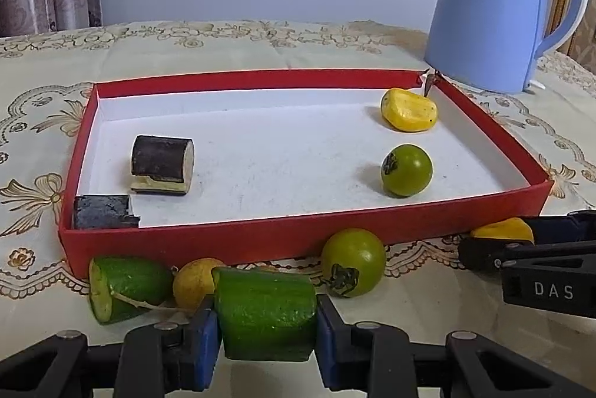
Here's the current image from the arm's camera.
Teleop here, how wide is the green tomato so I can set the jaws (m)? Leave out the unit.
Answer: 0.033
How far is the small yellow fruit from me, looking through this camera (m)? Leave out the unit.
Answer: 0.195
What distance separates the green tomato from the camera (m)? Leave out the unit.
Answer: 0.207
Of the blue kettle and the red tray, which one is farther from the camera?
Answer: blue kettle
